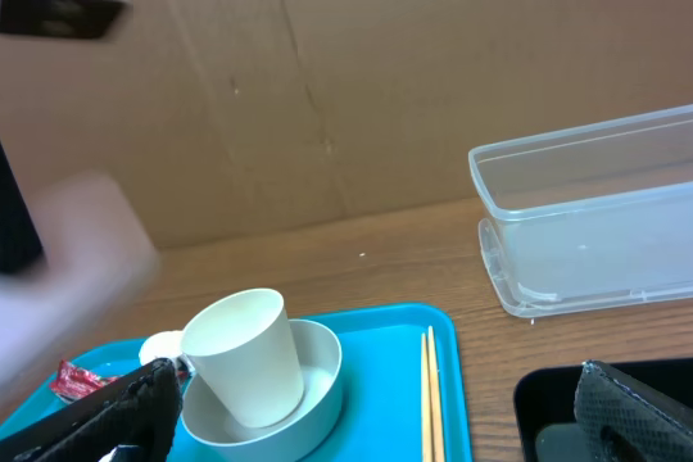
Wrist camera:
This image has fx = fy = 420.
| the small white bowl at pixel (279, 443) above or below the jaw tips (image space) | Below |
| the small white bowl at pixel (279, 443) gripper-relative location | Left by 6.4 centimetres, down by 16.6 centimetres, forward by 11.4 centimetres |
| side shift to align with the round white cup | Left by 9.1 centimetres |
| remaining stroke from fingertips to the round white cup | 14.3 centimetres |
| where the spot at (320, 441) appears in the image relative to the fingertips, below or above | Below |
